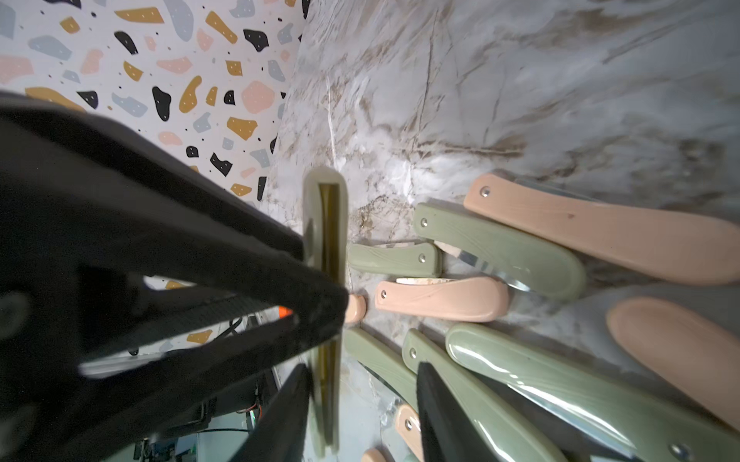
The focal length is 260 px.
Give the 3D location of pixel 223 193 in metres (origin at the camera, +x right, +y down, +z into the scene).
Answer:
(-0.043, -0.010, 0.079)

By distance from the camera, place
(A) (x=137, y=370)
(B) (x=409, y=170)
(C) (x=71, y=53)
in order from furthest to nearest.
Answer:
1. (C) (x=71, y=53)
2. (B) (x=409, y=170)
3. (A) (x=137, y=370)

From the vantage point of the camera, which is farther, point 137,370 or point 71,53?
point 71,53

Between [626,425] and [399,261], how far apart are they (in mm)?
125

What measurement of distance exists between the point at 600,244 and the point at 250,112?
1.861 ft

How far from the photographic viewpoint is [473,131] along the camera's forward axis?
165mm

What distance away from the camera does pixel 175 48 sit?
0.428 metres

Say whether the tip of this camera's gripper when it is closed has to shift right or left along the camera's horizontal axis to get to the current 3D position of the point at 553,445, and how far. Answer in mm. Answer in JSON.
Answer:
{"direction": "right", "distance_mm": 76}

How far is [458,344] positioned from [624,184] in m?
0.101

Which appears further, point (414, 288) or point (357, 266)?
point (357, 266)

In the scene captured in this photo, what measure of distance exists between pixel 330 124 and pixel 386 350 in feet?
0.807

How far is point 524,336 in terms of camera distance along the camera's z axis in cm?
12.8

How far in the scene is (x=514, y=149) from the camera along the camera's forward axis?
0.470ft

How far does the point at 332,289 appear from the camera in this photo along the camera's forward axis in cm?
7.0

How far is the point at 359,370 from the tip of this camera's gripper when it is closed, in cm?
14.2

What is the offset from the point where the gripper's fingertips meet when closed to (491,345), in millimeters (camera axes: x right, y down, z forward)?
(63, 3, 35)

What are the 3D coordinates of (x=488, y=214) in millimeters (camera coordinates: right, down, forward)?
(68, -8, 141)

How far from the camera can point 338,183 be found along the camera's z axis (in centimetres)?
7.1

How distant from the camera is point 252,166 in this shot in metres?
0.557

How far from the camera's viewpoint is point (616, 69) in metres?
0.114

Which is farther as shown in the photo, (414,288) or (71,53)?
(71,53)

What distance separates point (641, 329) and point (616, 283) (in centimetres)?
1.9

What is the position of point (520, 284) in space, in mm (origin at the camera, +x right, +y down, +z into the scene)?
(76, 25, 126)

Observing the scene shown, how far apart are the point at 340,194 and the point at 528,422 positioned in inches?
4.91

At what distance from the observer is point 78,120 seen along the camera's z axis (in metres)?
0.062

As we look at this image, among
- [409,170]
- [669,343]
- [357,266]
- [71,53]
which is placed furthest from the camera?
[71,53]

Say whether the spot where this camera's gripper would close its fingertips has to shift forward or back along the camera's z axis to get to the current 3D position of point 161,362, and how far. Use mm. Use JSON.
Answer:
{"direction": "back", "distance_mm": 32}
